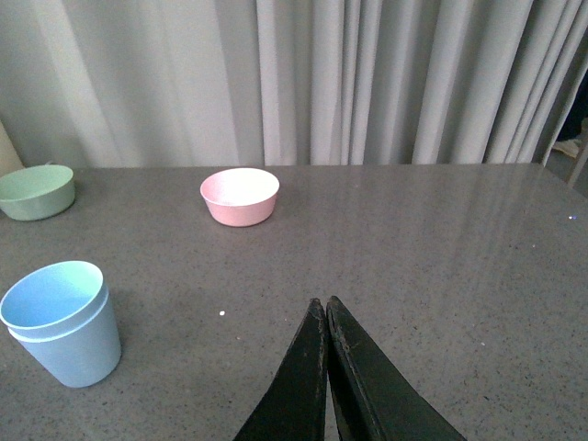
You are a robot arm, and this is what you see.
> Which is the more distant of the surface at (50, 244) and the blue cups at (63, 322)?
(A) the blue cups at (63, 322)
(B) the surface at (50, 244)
B
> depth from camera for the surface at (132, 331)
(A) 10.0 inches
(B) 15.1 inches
B
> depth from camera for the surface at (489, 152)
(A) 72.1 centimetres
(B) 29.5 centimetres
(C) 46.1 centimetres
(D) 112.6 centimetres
A
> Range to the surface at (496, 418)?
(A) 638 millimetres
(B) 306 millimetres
B
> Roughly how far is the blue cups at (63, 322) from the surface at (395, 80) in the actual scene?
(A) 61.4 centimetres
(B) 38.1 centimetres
A
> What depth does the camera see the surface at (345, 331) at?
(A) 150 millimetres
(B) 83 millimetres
B
